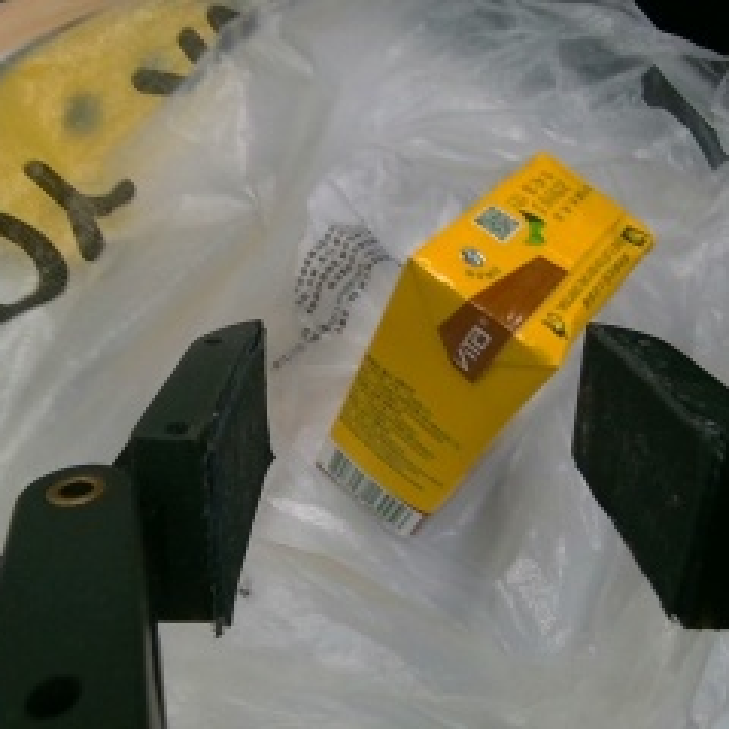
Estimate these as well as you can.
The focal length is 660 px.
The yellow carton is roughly 3.8 centimetres across.
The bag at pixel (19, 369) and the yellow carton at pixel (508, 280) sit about 17.2 centimetres from each other.
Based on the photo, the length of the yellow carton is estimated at 11.8 centimetres.
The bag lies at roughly 22.7 centimetres from the camera.
